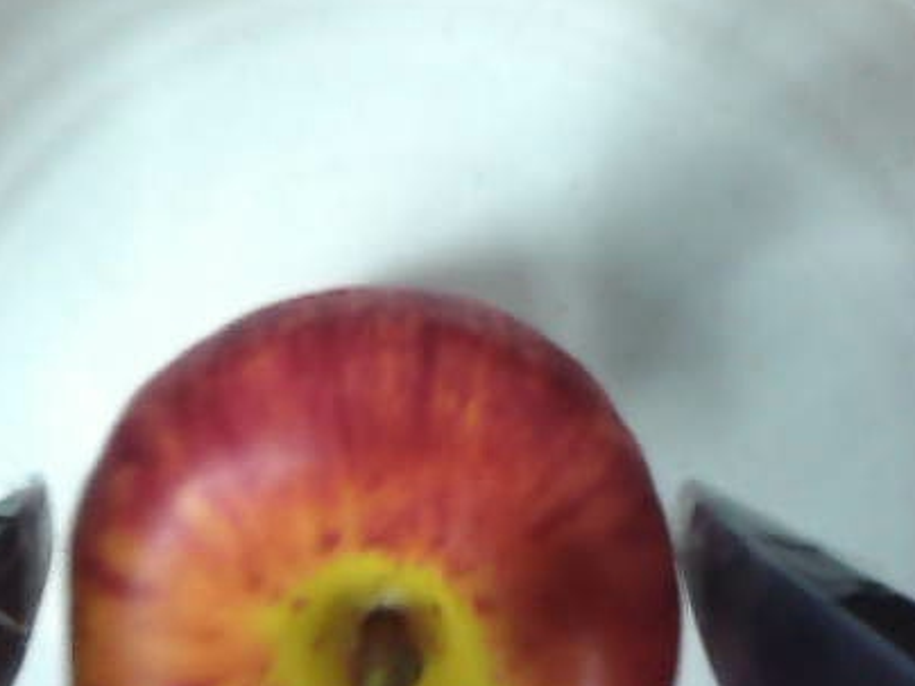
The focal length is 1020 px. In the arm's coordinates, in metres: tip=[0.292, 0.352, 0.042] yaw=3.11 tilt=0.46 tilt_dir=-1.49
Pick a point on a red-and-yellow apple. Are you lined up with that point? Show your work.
Red-and-yellow apple: pixel (374, 567)
Where the gripper would land: (368, 511)
Gap right in the image ≈ 0.002 m
Gap up in the image ≈ -0.001 m
Image right, in the arm's axes = (cos(yaw), sin(yaw)) = (cos(3.11), sin(3.11)) = (-1.000, 0.032)
Image up, in the arm's axes = (-sin(yaw), cos(yaw)) = (-0.032, -1.000)
Move = gap right * image right + gap up * image up = 0.002 * (-1.000, 0.032) + (-0.001) * (-0.032, -1.000) = (-0.002, 0.001) m
Goal = tip + move = (0.292, 0.352) + (-0.002, 0.001) = (0.290, 0.353) m
Length of the move = sqrt((-0.002)^2 + 0.001^2) = 0.002 m
Lined up (within 0.02 m)? 0.002 < 0.02, so yes
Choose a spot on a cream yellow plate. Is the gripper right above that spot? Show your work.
Cream yellow plate: pixel (309, 48)
Where the gripper would land: (368, 511)
Gap right in the image ≈ -0.011 m
Gap up in the image ≈ 0.067 m
Image right, in the arm's axes = (cos(yaw), sin(yaw)) = (cos(3.11), sin(3.11)) = (-1.000, 0.032)
Image up, in the arm's axes = (-sin(yaw), cos(yaw)) = (-0.032, -1.000)
Move = gap right * image right + gap up * image up = -0.011 * (-1.000, 0.032) + 0.067 * (-0.032, -1.000) = (0.009, -0.067) m
Goal = tip + move = (0.292, 0.352) + (0.009, -0.067) = (0.301, 0.285) m
Length of the move = sqrt(0.009^2 + (-0.067)^2) = 0.068 m
Lined up (within 0.02 m)? 0.068 >= 0.02, so no
